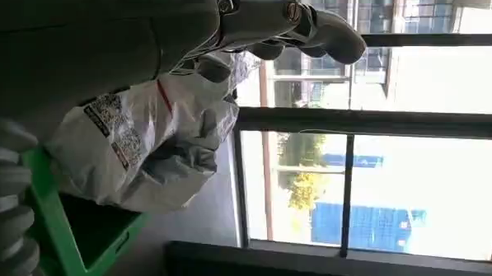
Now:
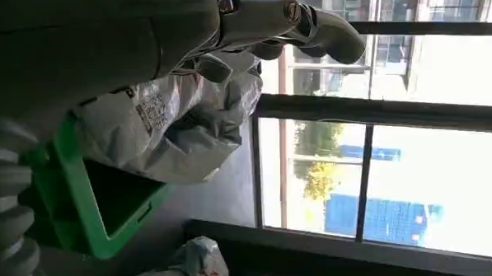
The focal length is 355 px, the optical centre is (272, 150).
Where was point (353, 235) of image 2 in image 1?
[338, 244]
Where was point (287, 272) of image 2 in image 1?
out of view
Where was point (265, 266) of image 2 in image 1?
out of view
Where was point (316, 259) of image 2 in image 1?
[297, 275]
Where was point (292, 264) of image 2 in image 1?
out of view
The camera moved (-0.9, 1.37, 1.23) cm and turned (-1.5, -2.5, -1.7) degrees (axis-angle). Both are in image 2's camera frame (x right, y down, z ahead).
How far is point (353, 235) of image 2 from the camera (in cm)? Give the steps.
In image 1: (338, 244)
Lens distortion: small
Corrected for the turn = (338, 244) rotated by (1.5, 2.5, 1.7) degrees = (351, 237)
Shift in x = 351 - 353 = -2 px, too small to triangulate
Depth: about 262.4 cm
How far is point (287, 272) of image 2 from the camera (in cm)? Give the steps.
In image 1: out of view, so can't triangulate
Depth: about 46.5 cm
